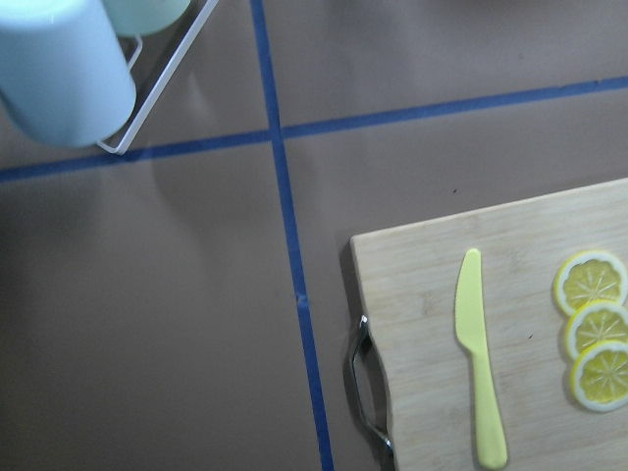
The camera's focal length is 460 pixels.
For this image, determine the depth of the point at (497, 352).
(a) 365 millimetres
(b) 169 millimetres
a
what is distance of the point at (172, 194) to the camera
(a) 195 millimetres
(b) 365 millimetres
b
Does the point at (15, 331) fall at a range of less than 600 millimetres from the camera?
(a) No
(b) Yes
b
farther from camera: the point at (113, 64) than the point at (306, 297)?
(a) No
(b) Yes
a
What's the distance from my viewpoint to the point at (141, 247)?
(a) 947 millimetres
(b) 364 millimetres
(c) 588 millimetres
b
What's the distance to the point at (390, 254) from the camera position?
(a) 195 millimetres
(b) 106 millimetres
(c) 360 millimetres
c
